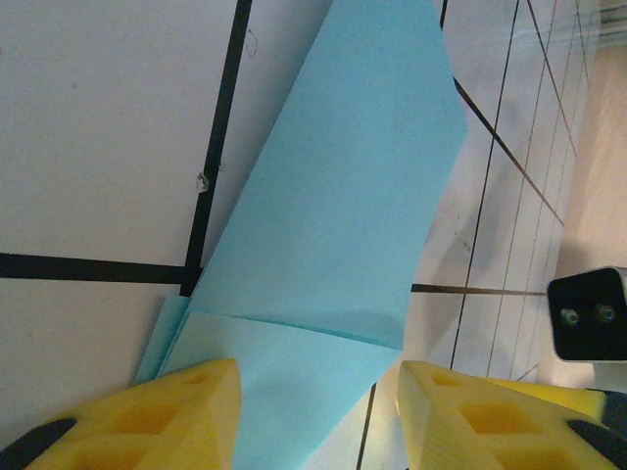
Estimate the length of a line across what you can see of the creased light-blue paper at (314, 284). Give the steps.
Real size ≈ 15.5 cm
Opposite edges: (235, 450), (438, 27)
Apparent size = √((438 - 235)² + (450 - 27)²) = 469 px
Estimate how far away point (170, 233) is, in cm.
8.2
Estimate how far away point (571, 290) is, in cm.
18.9
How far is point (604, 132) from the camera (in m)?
0.58
